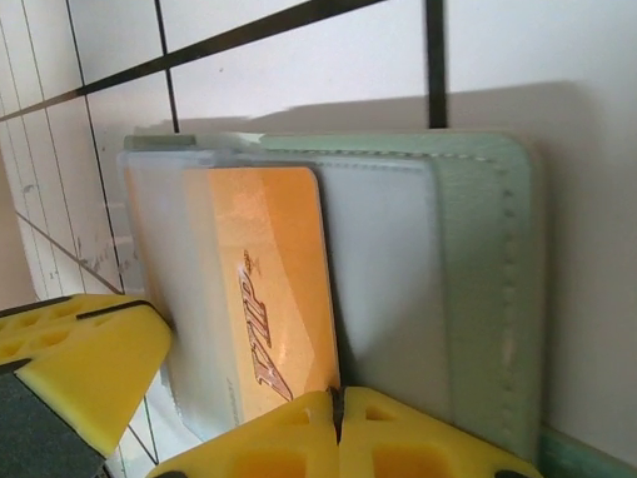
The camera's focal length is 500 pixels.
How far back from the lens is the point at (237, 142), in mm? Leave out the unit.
115

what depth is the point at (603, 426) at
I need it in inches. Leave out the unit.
2.4

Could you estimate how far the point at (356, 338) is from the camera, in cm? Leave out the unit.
9.0

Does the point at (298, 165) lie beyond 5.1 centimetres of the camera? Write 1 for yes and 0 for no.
1

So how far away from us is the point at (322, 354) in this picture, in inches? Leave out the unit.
3.7

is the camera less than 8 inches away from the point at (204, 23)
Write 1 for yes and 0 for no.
1

